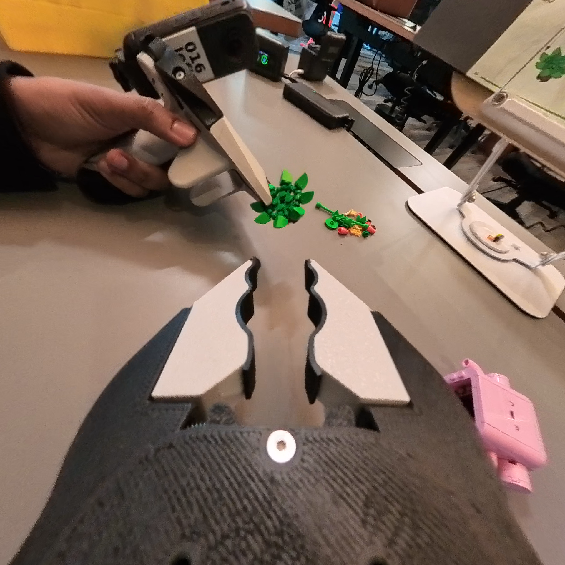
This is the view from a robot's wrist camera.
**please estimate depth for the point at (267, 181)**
about 17.6 cm

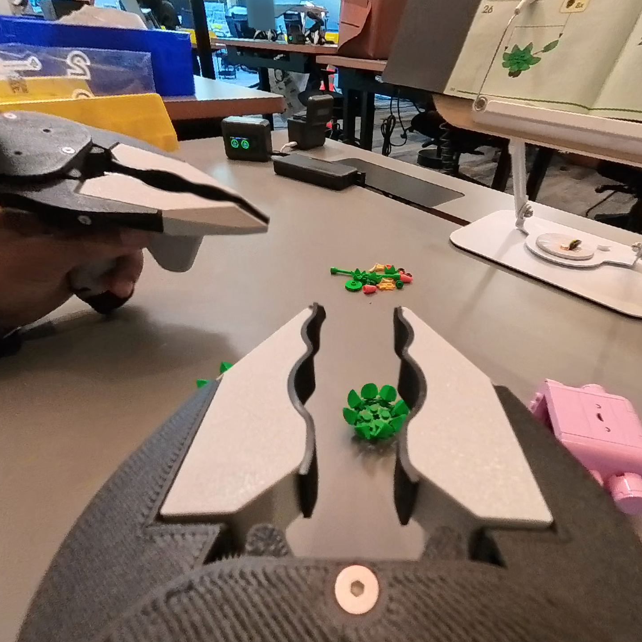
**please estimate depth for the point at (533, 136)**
about 30.2 cm

